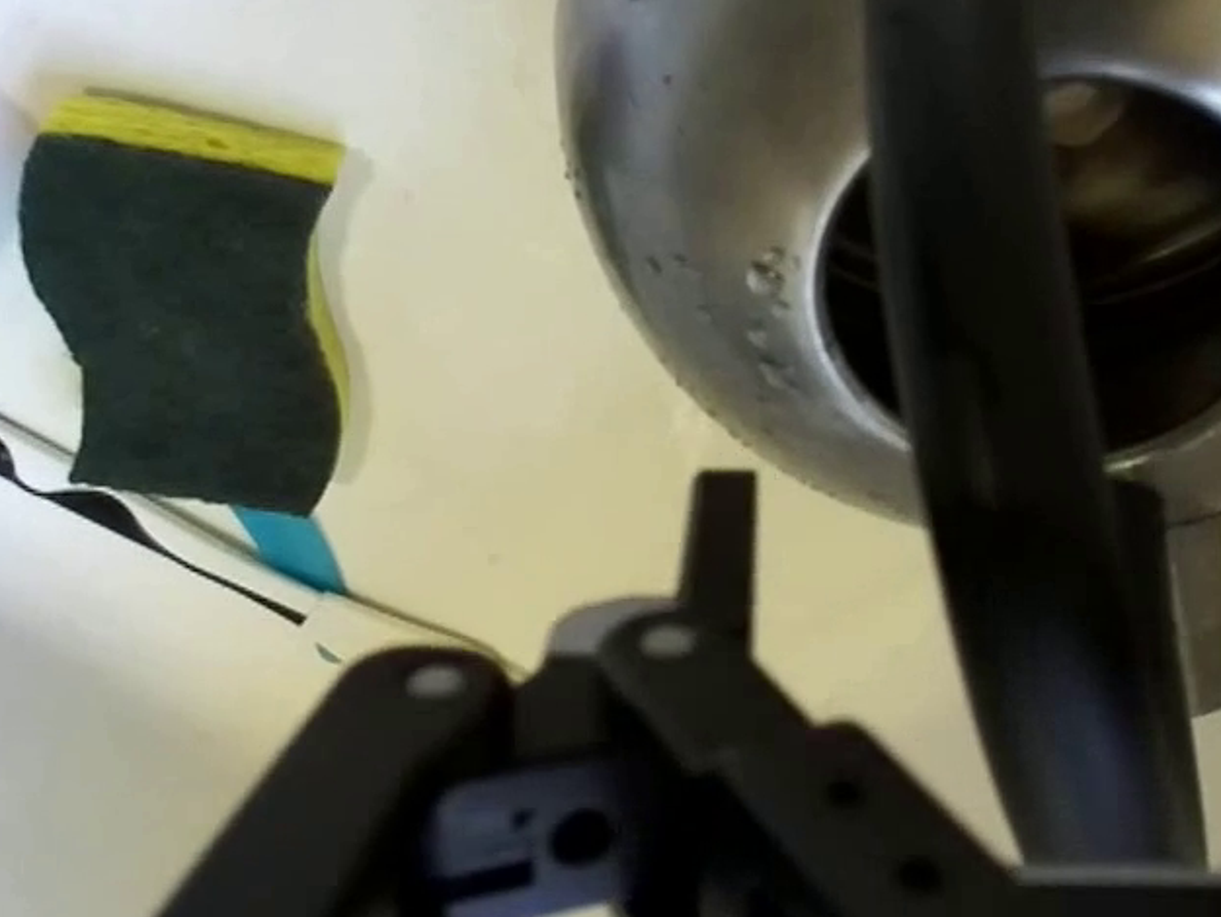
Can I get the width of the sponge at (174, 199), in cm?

7.0 cm

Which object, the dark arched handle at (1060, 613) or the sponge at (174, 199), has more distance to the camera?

the sponge

